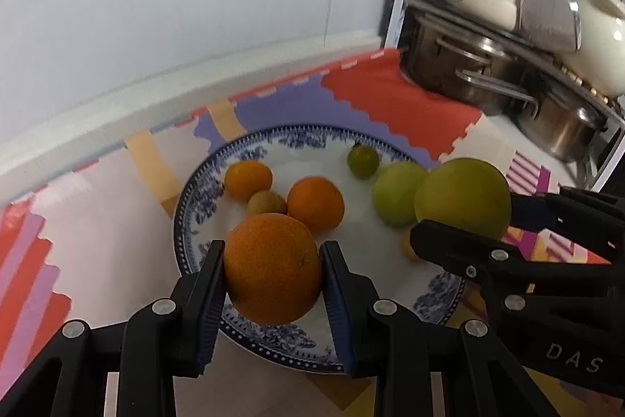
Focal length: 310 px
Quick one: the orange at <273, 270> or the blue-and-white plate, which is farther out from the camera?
The blue-and-white plate is further away.
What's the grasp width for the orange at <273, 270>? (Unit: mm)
Probably around 31 millimetres.
